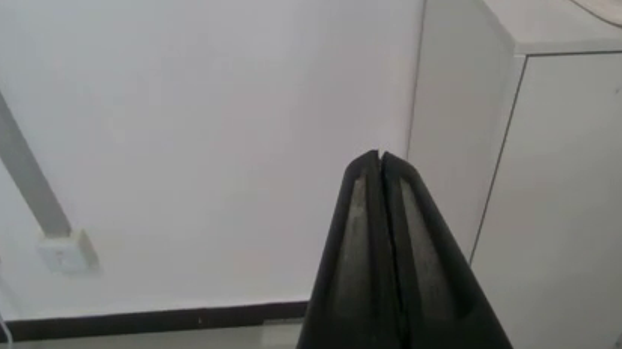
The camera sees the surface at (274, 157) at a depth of 65 centimetres.
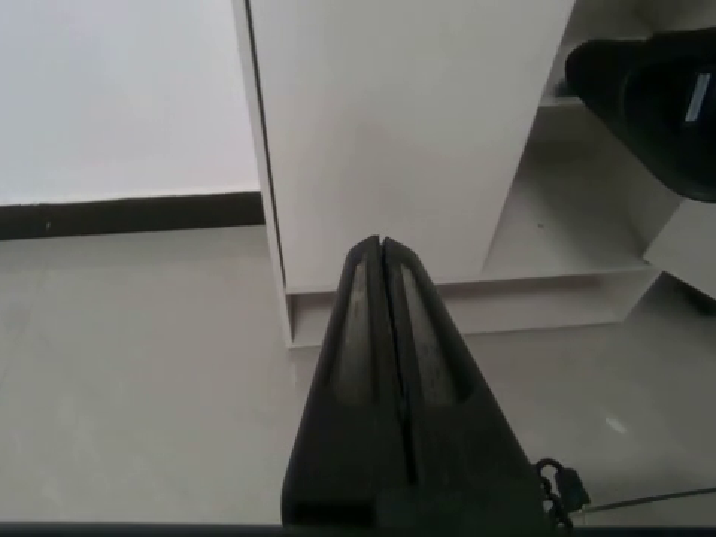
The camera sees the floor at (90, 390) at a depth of 56 centimetres.
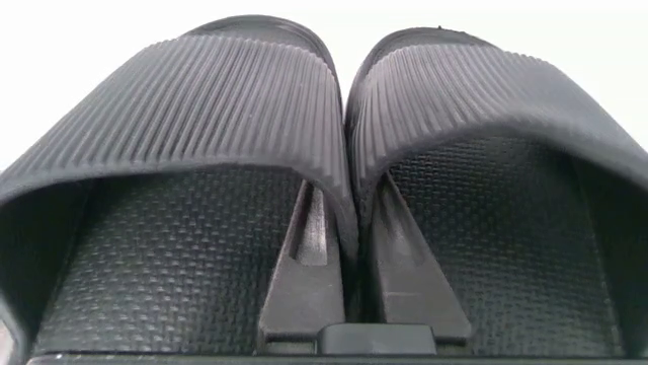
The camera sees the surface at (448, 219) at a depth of 11 centimetres.
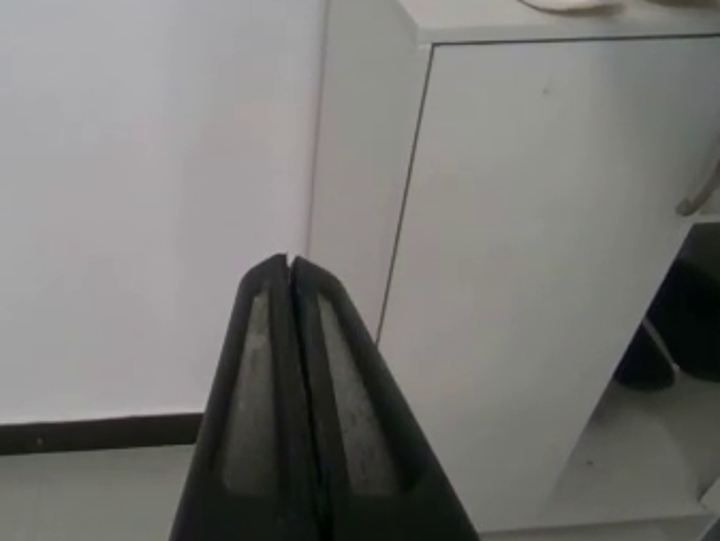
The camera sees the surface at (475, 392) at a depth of 59 centimetres.
